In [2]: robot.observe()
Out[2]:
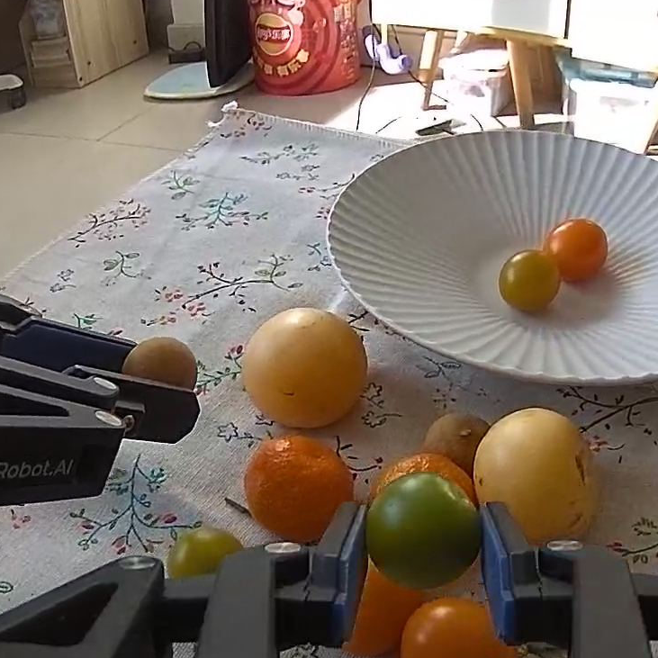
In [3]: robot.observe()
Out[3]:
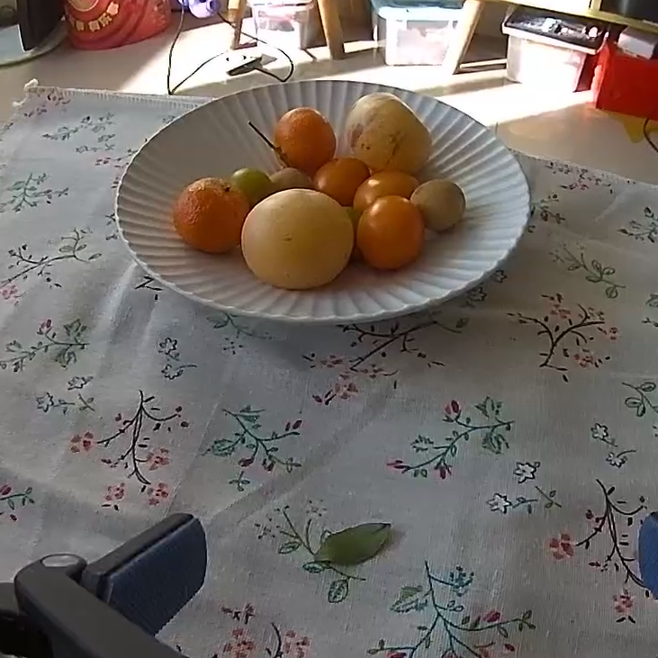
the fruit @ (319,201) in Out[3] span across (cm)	5.0
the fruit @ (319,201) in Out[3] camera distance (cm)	28.8
